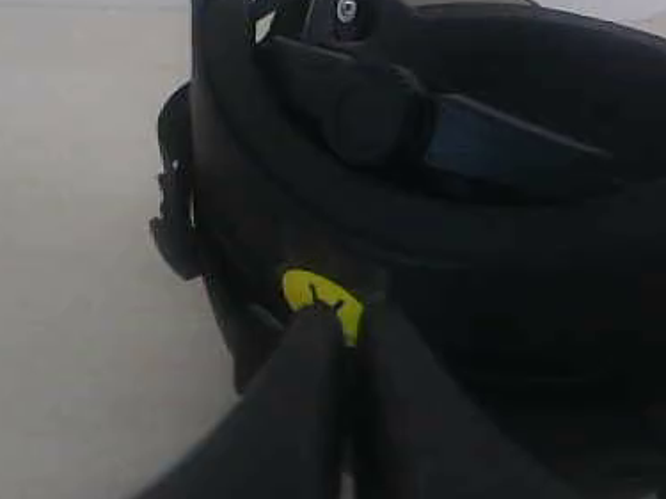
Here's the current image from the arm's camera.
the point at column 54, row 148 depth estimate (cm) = 49.8
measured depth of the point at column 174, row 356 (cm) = 37.7
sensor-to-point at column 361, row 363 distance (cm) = 10.7
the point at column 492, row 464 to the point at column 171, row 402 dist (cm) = 29.3
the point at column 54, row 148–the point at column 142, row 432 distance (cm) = 21.7
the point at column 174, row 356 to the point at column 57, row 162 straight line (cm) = 16.8
